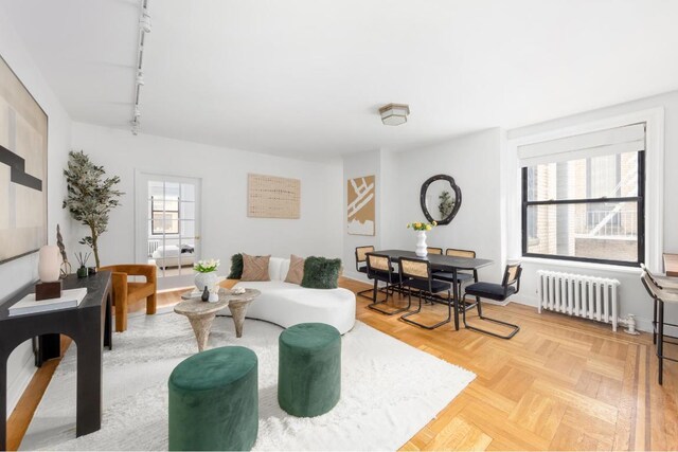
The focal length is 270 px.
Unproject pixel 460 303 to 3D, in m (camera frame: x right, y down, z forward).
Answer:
(1.74, 1.11, 3.89)

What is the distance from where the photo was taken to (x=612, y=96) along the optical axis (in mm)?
3020

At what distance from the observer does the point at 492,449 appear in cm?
151

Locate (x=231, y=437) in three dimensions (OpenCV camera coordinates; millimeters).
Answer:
(-542, 1067, 1367)

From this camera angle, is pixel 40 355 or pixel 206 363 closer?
pixel 206 363

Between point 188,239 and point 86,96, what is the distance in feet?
8.12

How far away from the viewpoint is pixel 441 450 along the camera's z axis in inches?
59.5

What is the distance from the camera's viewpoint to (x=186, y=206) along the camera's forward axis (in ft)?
16.1

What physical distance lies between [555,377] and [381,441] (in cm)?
165

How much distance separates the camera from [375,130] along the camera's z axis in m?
4.21

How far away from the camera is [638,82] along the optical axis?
270 cm

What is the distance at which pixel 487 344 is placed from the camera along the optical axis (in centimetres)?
278

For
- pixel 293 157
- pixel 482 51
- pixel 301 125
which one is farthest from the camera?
pixel 293 157

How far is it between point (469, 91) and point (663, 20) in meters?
1.34

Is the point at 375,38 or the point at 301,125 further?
the point at 301,125

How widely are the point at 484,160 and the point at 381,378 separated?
11.8 ft

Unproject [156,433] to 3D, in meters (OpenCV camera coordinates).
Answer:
(-1.07, 1.21, 1.58)

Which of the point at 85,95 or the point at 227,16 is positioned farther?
the point at 85,95

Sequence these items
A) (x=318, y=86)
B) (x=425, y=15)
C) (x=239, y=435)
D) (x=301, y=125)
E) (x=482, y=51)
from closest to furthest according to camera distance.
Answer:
(x=239, y=435) → (x=425, y=15) → (x=482, y=51) → (x=318, y=86) → (x=301, y=125)

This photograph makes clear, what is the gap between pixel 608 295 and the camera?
320cm

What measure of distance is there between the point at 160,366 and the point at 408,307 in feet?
9.53

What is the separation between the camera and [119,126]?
4.12m

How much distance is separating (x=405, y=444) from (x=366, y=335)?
4.58 feet
